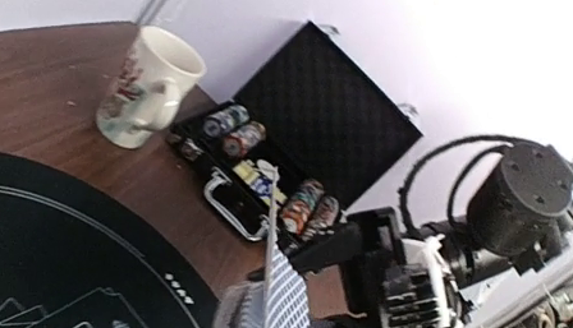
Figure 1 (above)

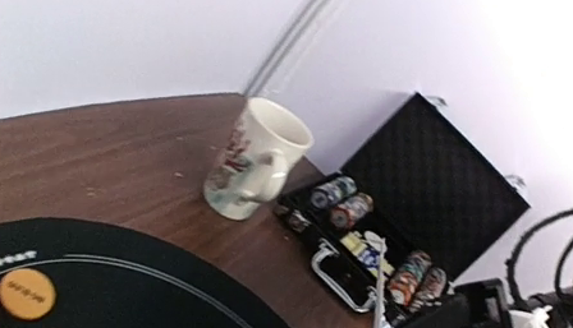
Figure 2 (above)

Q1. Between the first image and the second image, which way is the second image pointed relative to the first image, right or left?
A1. left

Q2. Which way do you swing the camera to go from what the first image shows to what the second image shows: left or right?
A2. left

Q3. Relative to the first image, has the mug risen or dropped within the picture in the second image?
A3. dropped

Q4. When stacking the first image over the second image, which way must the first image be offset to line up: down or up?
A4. down

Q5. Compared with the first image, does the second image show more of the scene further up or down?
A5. up

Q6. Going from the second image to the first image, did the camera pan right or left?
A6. right

